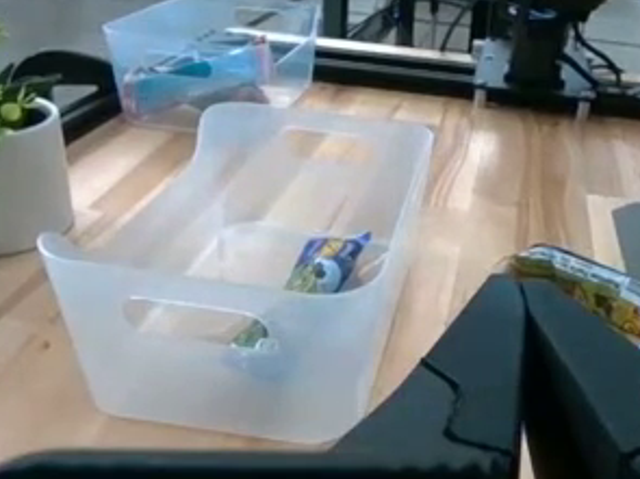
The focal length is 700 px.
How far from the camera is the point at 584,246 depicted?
457 millimetres

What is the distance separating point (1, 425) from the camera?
334 millimetres

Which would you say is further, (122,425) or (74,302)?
(122,425)

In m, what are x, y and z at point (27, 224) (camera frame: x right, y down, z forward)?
(-0.167, -0.010, 0.454)

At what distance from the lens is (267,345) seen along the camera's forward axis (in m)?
0.291

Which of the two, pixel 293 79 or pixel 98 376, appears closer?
pixel 98 376

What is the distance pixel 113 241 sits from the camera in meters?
0.366

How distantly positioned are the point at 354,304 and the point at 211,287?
53mm

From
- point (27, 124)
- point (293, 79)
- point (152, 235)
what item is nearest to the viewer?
point (152, 235)

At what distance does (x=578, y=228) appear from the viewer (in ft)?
1.573

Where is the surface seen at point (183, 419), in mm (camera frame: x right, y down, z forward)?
(-56, 77, 324)

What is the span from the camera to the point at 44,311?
407 mm

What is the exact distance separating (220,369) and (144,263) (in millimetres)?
116

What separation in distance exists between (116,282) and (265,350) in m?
0.061

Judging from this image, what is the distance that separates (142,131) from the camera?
2.103 ft

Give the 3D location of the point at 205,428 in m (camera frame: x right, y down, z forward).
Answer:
(-0.047, 0.081, 0.325)

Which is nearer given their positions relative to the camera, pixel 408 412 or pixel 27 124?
pixel 408 412

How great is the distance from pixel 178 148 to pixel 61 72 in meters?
0.142

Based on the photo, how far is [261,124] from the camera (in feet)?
1.469

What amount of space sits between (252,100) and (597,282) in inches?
14.49

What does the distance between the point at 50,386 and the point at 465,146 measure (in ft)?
1.282

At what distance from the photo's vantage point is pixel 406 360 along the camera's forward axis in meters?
0.362

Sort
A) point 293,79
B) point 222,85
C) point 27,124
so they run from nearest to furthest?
point 27,124
point 222,85
point 293,79
